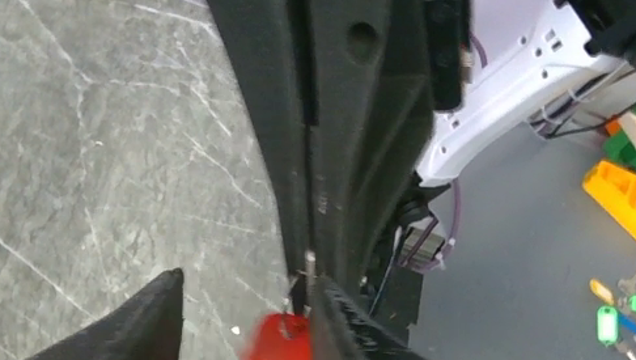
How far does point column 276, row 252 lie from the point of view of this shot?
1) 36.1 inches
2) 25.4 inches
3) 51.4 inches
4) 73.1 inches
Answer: 2
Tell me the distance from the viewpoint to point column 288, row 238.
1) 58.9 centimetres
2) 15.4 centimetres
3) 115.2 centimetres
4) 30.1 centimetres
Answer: 2
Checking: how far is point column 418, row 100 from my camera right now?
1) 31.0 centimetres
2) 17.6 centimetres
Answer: 2
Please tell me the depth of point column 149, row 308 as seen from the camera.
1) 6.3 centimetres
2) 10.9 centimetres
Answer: 2
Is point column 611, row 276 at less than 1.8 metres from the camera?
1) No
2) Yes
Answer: 2
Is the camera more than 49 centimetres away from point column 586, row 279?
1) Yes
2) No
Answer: 1
